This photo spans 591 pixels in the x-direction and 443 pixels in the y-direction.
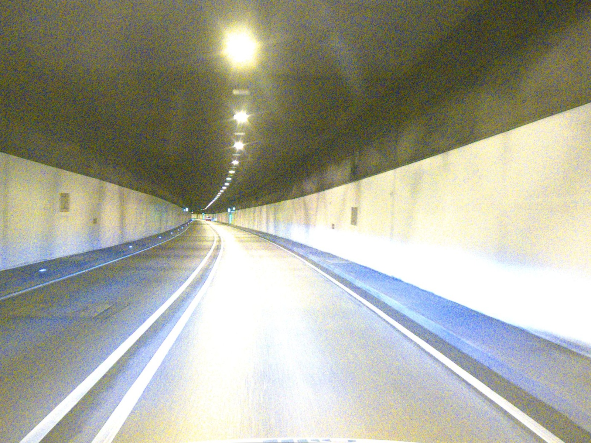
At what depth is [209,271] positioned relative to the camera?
1709 cm

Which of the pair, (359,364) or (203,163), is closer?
(359,364)

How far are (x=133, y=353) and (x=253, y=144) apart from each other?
822 inches

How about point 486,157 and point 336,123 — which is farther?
point 336,123

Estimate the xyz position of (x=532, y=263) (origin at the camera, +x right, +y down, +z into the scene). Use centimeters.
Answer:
(305, 51, 775)

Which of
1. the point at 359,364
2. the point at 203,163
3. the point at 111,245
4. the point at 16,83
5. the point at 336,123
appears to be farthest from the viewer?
the point at 203,163

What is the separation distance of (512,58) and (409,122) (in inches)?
217

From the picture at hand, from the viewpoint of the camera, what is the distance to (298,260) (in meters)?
22.4

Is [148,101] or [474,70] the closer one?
[474,70]

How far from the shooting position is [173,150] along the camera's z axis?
31684 mm

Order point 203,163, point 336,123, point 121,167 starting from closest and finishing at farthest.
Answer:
point 336,123 < point 121,167 < point 203,163

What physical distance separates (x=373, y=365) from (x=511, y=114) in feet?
14.2

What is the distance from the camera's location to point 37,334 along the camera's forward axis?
7.47 meters

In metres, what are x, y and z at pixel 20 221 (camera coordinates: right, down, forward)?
(-7.14, 0.00, 15.31)

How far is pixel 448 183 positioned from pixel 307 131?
13108 millimetres

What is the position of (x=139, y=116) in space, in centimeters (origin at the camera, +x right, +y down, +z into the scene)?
(-563, -360, 2134)

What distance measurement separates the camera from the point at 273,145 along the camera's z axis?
28601mm

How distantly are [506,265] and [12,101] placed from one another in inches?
469

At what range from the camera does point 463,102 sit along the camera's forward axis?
10.6 meters

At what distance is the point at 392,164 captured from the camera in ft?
51.1

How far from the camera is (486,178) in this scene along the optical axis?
30.9 feet

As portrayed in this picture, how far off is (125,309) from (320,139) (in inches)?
698

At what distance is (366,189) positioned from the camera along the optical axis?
18723 mm
